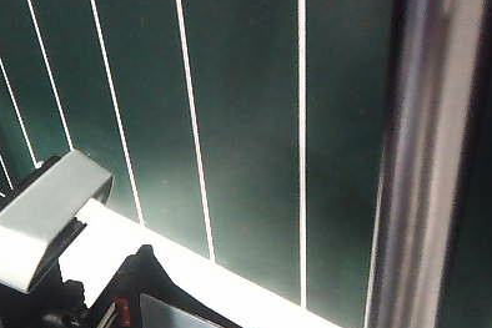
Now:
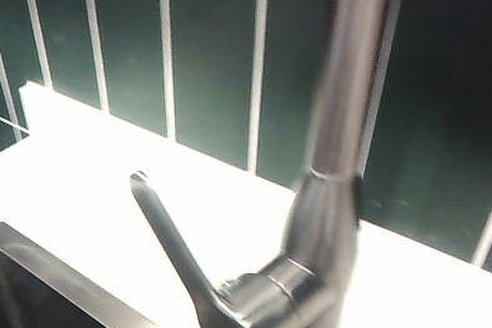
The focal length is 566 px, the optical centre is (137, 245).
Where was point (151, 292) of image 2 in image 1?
out of view
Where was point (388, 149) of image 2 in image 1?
[466, 309]
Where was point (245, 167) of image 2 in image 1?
[296, 301]
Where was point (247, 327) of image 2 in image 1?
out of view
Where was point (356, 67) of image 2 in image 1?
[414, 285]
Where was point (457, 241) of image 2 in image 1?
out of view
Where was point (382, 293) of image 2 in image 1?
out of view
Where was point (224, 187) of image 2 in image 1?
[272, 319]
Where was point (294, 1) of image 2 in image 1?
[337, 144]
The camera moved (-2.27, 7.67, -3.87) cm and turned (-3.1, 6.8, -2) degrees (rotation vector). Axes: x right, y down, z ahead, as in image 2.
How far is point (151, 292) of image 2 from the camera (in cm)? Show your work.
In image 1: out of view, so can't triangulate
Estimated depth ≈ 42.0 cm
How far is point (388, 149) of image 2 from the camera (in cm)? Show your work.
In image 1: (466, 309)
Lens distortion: small
Corrected for the turn = (466, 309) rotated by (3.1, -6.8, 2) degrees = (379, 285)
Parallax in y = 285 - 149 = 136 px
Pixels from centre = 285 - 245 = 40 px
Depth = (focal length · move down - pixels from centre · move ahead) / parallax = (566 · 7.67 - 40 · (-3.87)) / 136 = (4341.22 - (-154.8)) / 136 = 4496.02 / 136 = 33.1 cm
